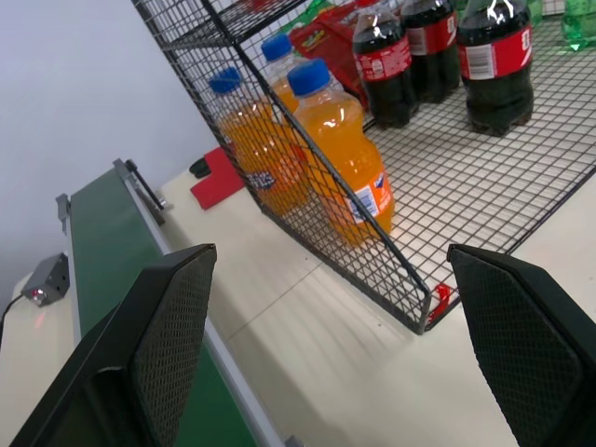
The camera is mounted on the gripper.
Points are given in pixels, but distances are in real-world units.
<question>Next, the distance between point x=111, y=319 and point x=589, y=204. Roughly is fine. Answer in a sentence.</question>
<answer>My estimate is 318 mm.</answer>
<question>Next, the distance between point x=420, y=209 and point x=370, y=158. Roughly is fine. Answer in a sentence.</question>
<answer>My estimate is 79 mm.</answer>
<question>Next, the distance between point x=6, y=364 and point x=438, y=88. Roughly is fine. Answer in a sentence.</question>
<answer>My estimate is 619 mm.</answer>
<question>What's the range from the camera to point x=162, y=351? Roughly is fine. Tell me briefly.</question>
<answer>Looks like 67 mm.</answer>
